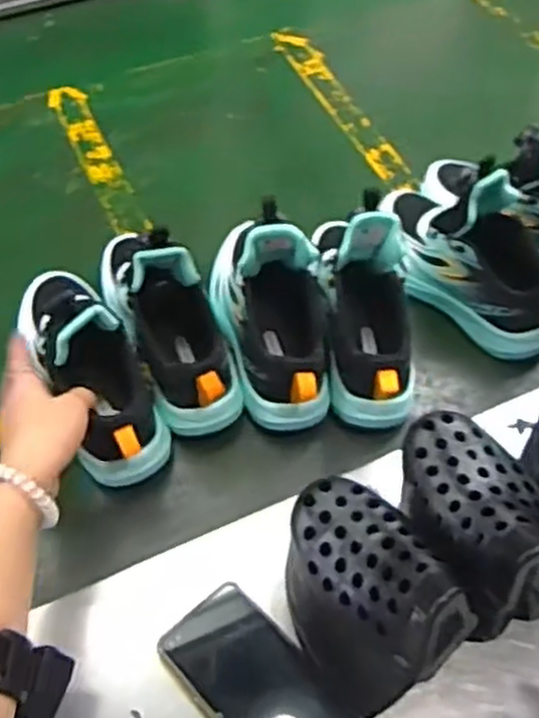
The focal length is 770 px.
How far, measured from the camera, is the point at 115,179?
855 millimetres

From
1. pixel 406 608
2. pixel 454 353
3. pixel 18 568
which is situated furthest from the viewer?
pixel 454 353

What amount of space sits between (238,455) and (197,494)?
53mm

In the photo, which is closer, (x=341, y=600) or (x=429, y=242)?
(x=341, y=600)

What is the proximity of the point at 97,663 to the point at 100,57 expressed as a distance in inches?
32.09

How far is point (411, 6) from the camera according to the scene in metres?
1.320

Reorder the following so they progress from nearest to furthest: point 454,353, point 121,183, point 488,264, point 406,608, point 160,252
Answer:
point 406,608, point 160,252, point 488,264, point 454,353, point 121,183

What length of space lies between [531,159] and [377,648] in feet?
1.579

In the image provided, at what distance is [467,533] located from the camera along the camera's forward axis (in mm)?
451

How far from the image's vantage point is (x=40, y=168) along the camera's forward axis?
869 mm

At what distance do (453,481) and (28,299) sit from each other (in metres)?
0.429

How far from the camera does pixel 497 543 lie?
43.4 cm

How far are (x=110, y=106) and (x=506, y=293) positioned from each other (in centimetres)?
52.4

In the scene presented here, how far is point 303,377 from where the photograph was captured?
0.598 meters

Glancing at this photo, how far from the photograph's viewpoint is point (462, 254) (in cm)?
69.6

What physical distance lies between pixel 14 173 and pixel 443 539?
64.4 centimetres

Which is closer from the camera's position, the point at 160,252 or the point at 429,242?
the point at 160,252

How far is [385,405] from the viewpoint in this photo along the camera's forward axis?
25.91 inches

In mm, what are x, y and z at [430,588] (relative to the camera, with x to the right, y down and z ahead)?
(91, 129, 430)

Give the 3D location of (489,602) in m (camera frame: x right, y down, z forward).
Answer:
(0.129, 0.143, 0.450)

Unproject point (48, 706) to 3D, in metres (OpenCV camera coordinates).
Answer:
(-0.138, 0.217, 0.478)

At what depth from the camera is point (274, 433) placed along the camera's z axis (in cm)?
68.2
